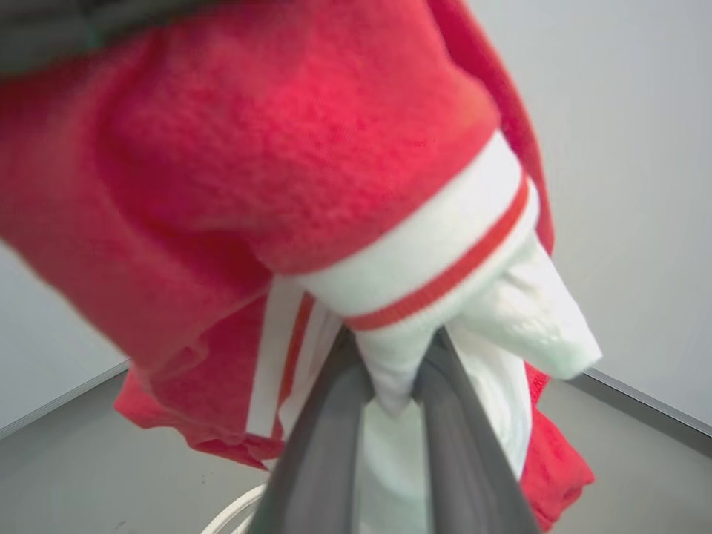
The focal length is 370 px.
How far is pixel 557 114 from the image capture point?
0.471m

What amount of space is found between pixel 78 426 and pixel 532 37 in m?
0.886

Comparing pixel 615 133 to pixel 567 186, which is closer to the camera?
pixel 615 133

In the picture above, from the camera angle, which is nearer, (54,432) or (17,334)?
(17,334)

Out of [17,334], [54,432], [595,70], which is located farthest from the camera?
[54,432]

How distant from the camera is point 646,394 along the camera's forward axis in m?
0.527

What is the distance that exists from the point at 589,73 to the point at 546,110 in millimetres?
64

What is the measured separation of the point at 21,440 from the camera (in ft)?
1.848

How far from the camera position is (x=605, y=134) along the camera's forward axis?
0.443 metres

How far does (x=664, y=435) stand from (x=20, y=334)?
99.3 cm

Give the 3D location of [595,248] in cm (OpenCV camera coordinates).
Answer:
(34.8, -2.7, 50.3)

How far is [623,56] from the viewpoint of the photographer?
1.314ft

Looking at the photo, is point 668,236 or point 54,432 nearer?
point 668,236

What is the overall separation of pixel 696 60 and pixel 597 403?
21.74 inches

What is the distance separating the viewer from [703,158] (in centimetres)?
38.6

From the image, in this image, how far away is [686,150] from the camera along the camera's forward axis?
0.394m

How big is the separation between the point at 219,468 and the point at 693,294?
70.2cm

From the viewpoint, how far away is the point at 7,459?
21.23 inches

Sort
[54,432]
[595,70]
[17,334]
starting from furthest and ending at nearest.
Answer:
[54,432] → [17,334] → [595,70]

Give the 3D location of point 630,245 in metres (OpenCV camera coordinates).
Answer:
(0.378, -0.029, 0.472)

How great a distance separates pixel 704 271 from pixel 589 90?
0.901ft

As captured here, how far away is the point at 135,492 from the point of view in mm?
510

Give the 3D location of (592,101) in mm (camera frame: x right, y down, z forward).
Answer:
(303, -213, 440)
